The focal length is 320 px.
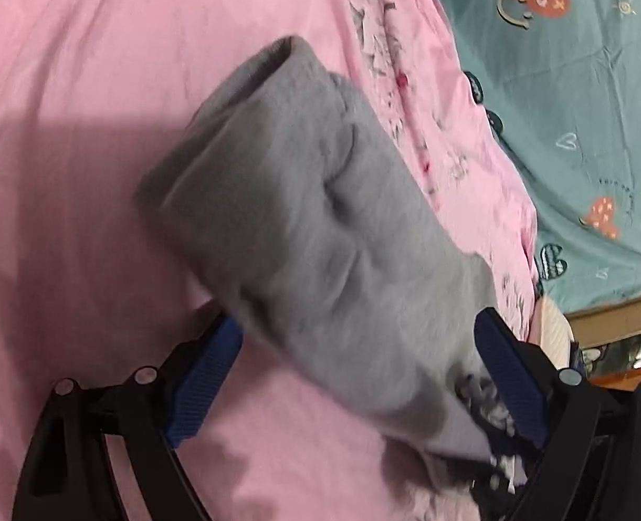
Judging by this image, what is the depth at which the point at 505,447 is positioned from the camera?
0.504 ft

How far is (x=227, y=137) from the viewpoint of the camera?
0.079 metres

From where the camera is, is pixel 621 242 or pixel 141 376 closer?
pixel 141 376

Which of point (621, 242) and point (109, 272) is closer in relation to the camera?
point (109, 272)

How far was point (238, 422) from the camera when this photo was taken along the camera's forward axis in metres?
0.114

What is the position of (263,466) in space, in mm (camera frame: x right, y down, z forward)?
(-26, 88, 116)

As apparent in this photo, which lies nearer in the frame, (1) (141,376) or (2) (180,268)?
(1) (141,376)

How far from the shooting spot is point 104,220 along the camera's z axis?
0.088 m

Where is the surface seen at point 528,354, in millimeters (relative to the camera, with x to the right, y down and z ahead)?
(61, 30, 80)

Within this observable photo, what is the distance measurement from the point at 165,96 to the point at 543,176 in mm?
707

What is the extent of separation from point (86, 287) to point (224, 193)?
5.6 cm

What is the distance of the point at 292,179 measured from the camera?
0.094m

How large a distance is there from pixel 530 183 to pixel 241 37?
2.237 ft

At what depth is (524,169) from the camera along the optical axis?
22.30 inches

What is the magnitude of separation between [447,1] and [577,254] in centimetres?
77.5

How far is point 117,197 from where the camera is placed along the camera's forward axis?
93 mm

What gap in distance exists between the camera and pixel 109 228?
0.295ft

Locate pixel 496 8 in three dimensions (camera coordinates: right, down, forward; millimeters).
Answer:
(286, -416, 354)

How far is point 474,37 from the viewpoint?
1.369 feet

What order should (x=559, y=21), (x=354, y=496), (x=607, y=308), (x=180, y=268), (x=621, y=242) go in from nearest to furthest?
(x=180, y=268) < (x=354, y=496) < (x=559, y=21) < (x=621, y=242) < (x=607, y=308)

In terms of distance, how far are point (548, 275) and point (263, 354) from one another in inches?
38.69

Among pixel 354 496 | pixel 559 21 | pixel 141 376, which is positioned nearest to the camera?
pixel 141 376

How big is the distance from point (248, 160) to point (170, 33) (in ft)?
0.304
